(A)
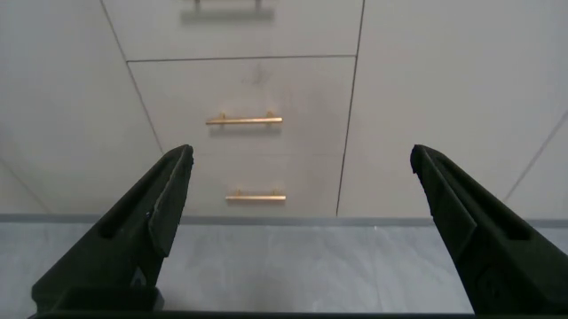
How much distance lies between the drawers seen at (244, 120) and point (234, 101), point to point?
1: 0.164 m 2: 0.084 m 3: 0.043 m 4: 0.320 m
3: 0.043 m
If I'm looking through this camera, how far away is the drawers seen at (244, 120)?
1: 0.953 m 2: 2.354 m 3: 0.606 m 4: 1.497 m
3: 0.606 m
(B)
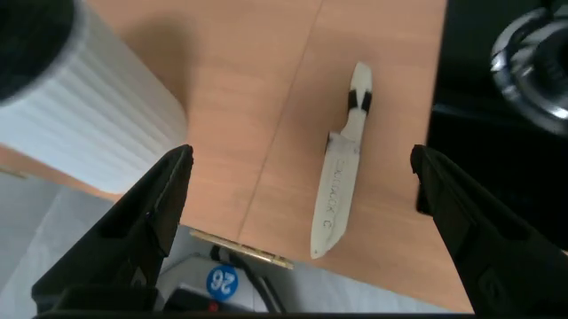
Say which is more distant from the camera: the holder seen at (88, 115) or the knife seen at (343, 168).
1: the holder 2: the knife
2: the knife
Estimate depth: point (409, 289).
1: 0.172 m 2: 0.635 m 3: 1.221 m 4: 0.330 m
4: 0.330 m
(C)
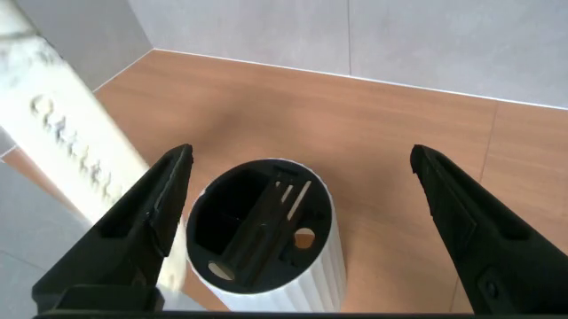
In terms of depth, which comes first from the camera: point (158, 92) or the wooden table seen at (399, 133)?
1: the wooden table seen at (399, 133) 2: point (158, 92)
1: the wooden table seen at (399, 133)
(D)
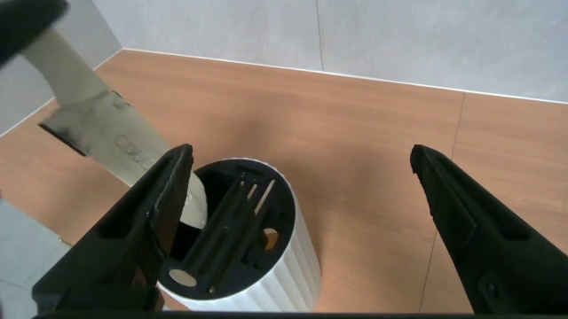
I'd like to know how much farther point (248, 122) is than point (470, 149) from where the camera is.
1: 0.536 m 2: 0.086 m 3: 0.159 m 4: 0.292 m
3: 0.159 m
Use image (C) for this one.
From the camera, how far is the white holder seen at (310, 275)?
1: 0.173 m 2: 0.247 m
2: 0.247 m
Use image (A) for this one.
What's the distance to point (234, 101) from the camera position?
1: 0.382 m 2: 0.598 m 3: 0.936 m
2: 0.598 m
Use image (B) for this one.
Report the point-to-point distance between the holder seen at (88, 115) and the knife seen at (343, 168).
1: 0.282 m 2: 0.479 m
1: 0.282 m
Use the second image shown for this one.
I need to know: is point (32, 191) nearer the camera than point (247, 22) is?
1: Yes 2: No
2: No
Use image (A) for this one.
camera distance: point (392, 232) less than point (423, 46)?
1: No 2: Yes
1: No
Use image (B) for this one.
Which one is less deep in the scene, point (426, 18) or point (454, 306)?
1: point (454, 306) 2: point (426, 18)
1: point (454, 306)
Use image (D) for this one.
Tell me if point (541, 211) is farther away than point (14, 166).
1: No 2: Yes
1: No
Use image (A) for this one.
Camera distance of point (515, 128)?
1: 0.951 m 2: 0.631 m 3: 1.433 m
2: 0.631 m
